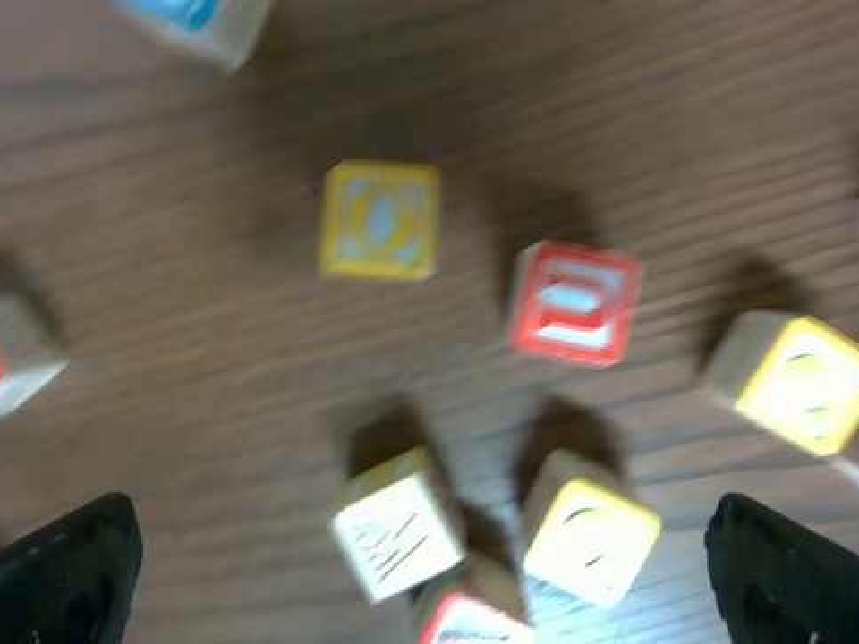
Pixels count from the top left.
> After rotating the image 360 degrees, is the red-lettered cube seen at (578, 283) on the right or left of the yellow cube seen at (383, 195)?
Right
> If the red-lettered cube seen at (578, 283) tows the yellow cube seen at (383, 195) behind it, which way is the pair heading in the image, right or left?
Right
